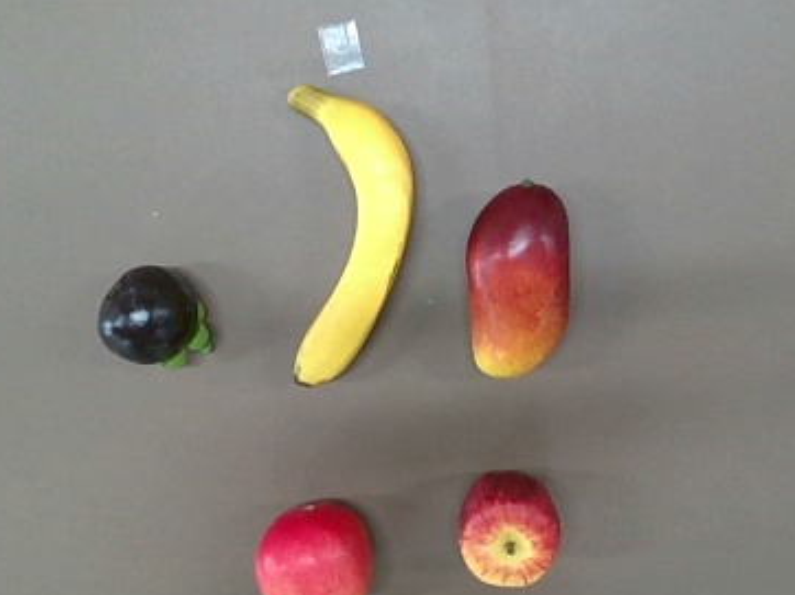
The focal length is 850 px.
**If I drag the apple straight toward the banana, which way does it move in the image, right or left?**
left

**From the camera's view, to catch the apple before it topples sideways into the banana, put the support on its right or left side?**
left

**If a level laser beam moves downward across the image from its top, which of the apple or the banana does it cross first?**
the banana

